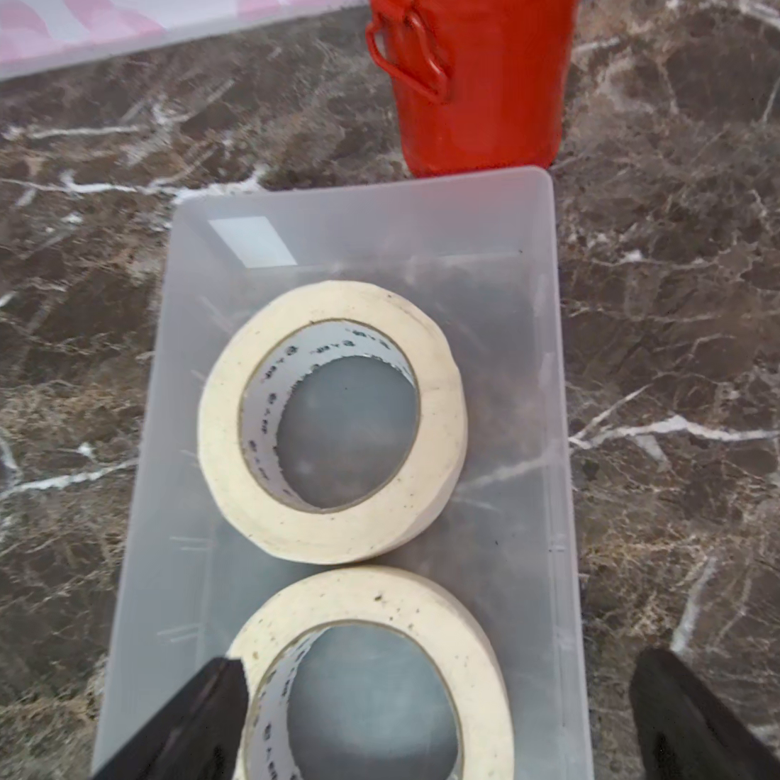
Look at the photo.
Operator: Move the jaws to point at the roll seen at 336,319: how far each way? [m]
Robot: left by 0.043; up by 0.027
Operator: How far away along the pointing direction is the roll seen at 336,319 from the gripper fingertips? [m]
Robot: 0.148
